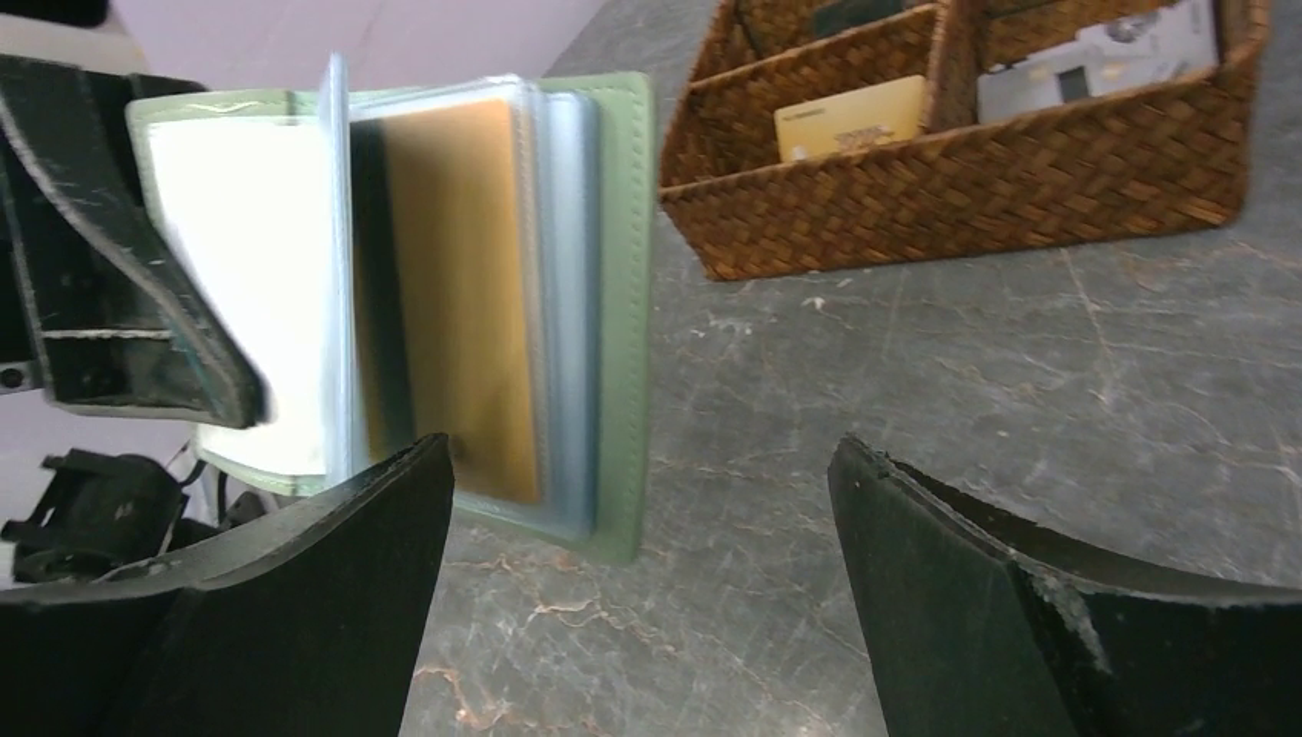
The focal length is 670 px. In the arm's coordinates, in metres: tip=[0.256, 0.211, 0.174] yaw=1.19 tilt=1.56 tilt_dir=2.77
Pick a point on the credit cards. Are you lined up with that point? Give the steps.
Credit cards: pixel (461, 292)
Spot straight below the gripper: (640, 445)
Offset right in the image ≈ -0.019 m
Offset up in the image ≈ 0.019 m
Image right, in the arm's axes = (cos(yaw), sin(yaw)) = (cos(1.19), sin(1.19)) = (0.372, 0.928)
Image up, in the arm's axes = (-sin(yaw), cos(yaw)) = (-0.928, 0.372)
Move = offset right × image right + offset up × image up = -0.019 × (0.372, 0.928) + 0.019 × (-0.928, 0.372) = (-0.025, -0.011) m
New position = tip + move = (0.256, 0.211) + (-0.025, -0.011) = (0.231, 0.200) m
Length of the move = √((-0.025)² + (-0.011)²) = 0.027 m
Lined up (within 0.02 m)? 0.027 ≥ 0.02, so no
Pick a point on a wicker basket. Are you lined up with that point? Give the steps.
Wicker basket: pixel (983, 177)
Spot straight below the gripper: (640, 445)
Offset right in the image ≈ 0.103 m
Offset up in the image ≈ 0.162 m
Image right, in the arm's axes = (cos(yaw), sin(yaw)) = (cos(1.19), sin(1.19)) = (0.372, 0.928)
Image up, in the arm's axes = (-sin(yaw), cos(yaw)) = (-0.928, 0.372)
Move = offset right × image right + offset up × image up = 0.103 × (0.372, 0.928) + 0.162 × (-0.928, 0.372) = (-0.112, 0.156) m
New position = tip + move = (0.256, 0.211) + (-0.112, 0.156) = (0.144, 0.367) m
Length of the move = √((-0.112)² + 0.156²) = 0.192 m
Lined up (within 0.02 m)? 0.192 ≥ 0.02, so no
